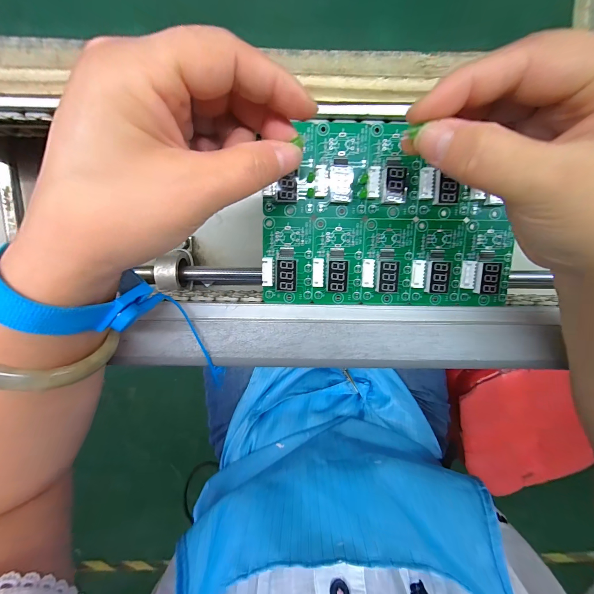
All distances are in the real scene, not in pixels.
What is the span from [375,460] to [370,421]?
0.404 ft

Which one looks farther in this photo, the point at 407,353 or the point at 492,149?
the point at 407,353

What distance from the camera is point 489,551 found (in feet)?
0.519

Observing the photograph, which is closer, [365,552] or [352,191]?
[365,552]

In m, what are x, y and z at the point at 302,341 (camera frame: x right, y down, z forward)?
(0.004, 0.032, 0.201)

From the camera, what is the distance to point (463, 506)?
18.6 cm

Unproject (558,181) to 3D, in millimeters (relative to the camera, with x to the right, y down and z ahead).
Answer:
(95, -42, 101)

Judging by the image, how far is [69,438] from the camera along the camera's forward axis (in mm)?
189

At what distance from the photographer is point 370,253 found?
0.203 m

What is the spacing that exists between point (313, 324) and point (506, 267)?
14.9 centimetres

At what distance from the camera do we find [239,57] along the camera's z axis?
0.104 m

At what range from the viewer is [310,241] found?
200 millimetres

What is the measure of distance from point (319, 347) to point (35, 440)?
0.616ft

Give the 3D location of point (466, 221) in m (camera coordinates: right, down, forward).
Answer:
(0.123, -0.054, 0.201)

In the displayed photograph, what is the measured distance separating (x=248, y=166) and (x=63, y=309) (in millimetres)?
101

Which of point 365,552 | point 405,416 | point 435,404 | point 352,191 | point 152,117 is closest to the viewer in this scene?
point 152,117

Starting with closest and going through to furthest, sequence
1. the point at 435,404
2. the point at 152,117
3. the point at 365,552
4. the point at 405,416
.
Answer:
the point at 152,117, the point at 365,552, the point at 405,416, the point at 435,404

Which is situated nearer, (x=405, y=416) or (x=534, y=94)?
(x=534, y=94)

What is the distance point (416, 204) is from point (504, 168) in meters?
0.091

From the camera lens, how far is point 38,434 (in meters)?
0.169

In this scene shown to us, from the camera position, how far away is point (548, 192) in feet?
0.342

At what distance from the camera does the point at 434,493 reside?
0.627 feet

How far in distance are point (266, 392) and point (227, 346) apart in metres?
0.191
